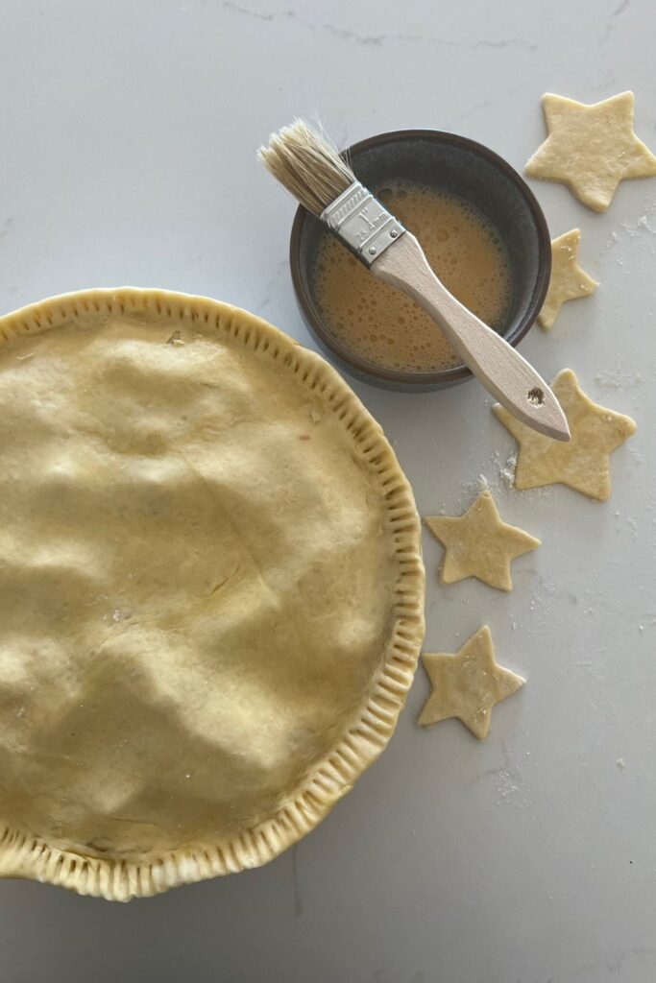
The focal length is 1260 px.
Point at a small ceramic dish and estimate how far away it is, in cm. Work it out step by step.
Position in the image: (457, 180)
Endpoints: (316, 338), (513, 169)
Size in the image = √((513 - 316)² + (338 - 169)²) = 260 px
Physical size ≈ 12.1 cm
Distance = focal length · physical size / size in the image = 1260 · 12.1 / 260 = 58.6 cm
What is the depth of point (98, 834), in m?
0.539
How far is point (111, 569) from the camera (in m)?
0.538
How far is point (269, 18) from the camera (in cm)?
63.2
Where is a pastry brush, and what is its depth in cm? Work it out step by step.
Position in the image: (406, 271)
Endpoints: (277, 134), (569, 439)
Size in the image = √((569 - 277)² + (439 - 134)²) = 422 px
Physical size ≈ 18.7 cm
Distance = focal length · physical size / size in the image = 1260 · 18.7 / 422 = 55.8 cm
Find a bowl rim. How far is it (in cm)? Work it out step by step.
Position in the image: (445, 372)
Endpoints: (338, 361), (514, 168)
Size in the image = √((514 - 338)² + (361 - 168)²) = 261 px
Physical size ≈ 12.0 cm
Distance = focal length · physical size / size in the image = 1260 · 12.0 / 261 = 57.9 cm
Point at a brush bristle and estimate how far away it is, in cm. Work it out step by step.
Position in the image: (306, 165)
Endpoints: (273, 133), (338, 195)
Size in the image = √((338 - 273)² + (195 - 133)²) = 90 px
Physical size ≈ 4.0 cm
Distance = focal length · physical size / size in the image = 1260 · 4.0 / 90 = 56.0 cm
